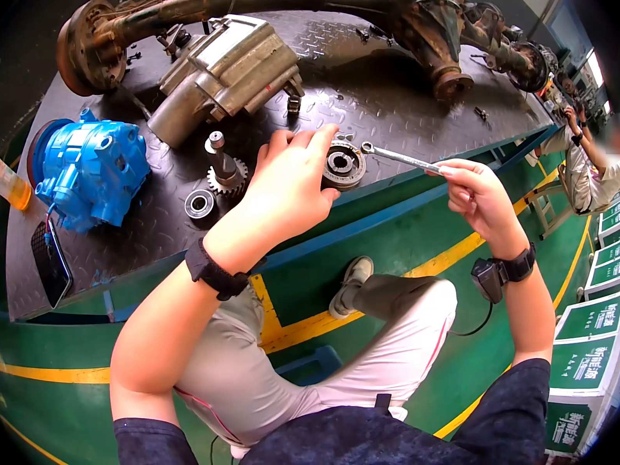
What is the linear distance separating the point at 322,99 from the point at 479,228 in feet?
1.043

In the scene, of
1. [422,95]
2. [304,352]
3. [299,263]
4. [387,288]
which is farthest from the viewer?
[299,263]

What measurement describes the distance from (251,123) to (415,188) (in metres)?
1.053

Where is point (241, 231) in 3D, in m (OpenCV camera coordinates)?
(-0.056, 0.000, 0.192)

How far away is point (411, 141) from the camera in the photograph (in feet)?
1.180

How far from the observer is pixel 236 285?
20.4cm

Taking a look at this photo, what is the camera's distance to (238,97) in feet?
0.677

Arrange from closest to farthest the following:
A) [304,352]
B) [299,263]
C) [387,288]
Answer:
[387,288]
[304,352]
[299,263]

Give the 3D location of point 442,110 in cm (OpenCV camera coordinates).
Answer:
(29.5, -26.5, 41.6)

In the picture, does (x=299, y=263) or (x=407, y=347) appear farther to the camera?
(x=299, y=263)

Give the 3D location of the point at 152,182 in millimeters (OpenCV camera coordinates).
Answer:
(-224, -69, 279)

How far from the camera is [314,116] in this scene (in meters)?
0.348

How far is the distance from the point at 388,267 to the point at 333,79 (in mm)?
836

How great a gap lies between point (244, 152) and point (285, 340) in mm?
809

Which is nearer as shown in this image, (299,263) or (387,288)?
(387,288)

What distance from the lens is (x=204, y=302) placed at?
0.189 m

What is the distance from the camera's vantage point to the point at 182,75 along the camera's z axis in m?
0.230

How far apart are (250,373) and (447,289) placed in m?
0.460

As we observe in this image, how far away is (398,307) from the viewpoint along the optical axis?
0.558 metres

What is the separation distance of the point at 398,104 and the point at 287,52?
281 mm

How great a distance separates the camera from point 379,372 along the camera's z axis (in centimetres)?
45.5

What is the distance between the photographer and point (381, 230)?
1.082 m
